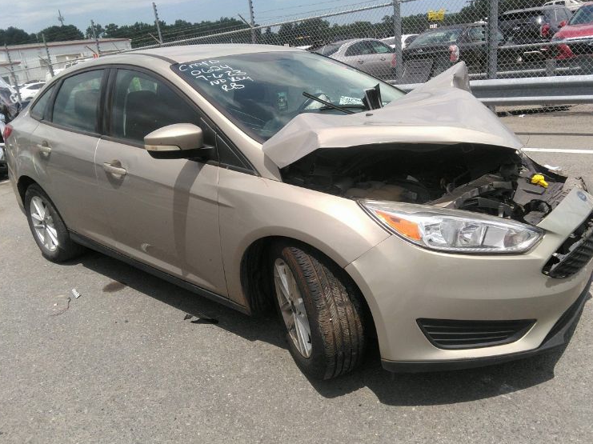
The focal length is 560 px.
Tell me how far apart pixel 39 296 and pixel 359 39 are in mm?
8540

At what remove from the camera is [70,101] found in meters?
4.16

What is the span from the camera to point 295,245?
258 centimetres

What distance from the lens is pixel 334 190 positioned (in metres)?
2.57

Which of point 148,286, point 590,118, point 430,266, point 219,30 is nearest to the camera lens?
point 430,266

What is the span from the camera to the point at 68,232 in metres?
4.37

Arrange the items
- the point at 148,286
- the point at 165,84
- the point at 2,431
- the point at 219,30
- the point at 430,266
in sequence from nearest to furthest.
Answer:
the point at 430,266, the point at 2,431, the point at 165,84, the point at 148,286, the point at 219,30

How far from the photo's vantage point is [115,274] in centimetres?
439

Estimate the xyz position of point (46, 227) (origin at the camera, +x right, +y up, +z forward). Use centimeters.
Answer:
(-208, -5, 467)

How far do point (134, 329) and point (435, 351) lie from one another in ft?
6.50

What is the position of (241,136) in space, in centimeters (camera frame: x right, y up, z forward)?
(-28, 44, 289)

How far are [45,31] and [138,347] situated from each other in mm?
19173

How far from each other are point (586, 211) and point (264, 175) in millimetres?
1506

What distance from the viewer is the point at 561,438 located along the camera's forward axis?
86.9 inches

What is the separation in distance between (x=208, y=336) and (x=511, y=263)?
71.7 inches

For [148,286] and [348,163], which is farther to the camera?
[148,286]

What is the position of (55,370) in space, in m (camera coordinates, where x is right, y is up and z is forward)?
(-1.37, -0.84, 3.17)

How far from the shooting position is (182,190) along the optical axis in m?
3.07

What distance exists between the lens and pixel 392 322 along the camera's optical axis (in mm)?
2316

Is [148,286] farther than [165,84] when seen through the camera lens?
Yes

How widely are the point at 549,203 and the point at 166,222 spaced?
203cm

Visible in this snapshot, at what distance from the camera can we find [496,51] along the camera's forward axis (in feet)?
27.6
